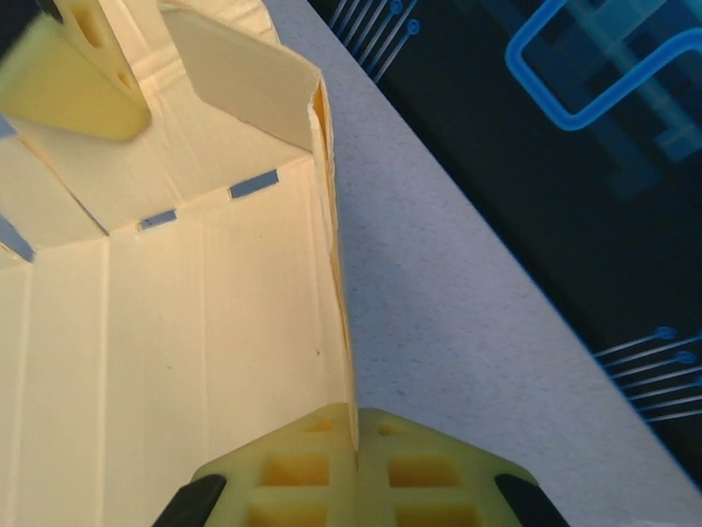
<question>Compute the depth of the spot at pixel <470, 387> in camera coordinates. Measure in millimeters.</question>
<answer>448 mm</answer>
<question>Compute the depth of the spot at pixel <607, 363> in camera coordinates. Measure in millimeters.</question>
<answer>586 mm</answer>
<question>Compute the depth of the spot at pixel <146, 27> in camera coordinates. Measure in millimeters.</question>
<answer>126 mm</answer>
<question>Compute the depth of the spot at pixel <394, 181> in camera coordinates. Measure in millimeters.</question>
<answer>536 mm</answer>
<question>Compute the depth of the spot at pixel <590, 388> in camera coordinates. Measure in millimeters.</question>
<answer>542 mm</answer>
